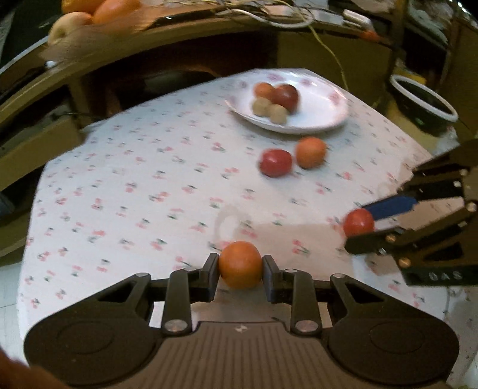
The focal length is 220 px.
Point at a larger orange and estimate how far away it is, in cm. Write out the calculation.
Pixel: (239, 261)
Endpoints: (238, 241), (242, 288)
Span in the image = √((242 − 238)² + (288 − 241)²) = 47 px
Actual span ≈ 3.2 cm
Distance from the camera = focal length × actual span ÷ span in the image = 220 × 3.2 ÷ 47 = 15.0 cm
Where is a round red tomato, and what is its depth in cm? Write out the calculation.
Pixel: (276, 161)
Endpoints: (259, 163), (292, 163)
Span in the image = 292 − 259 = 33 px
Actual span ≈ 3.4 cm
Distance from the camera = focal length × actual span ÷ span in the image = 220 × 3.4 ÷ 33 = 22.7 cm
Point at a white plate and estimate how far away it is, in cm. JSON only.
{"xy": [322, 108], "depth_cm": 29.8}
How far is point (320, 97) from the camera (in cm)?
31.1
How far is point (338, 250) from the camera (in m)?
0.179
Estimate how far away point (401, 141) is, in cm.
26.7
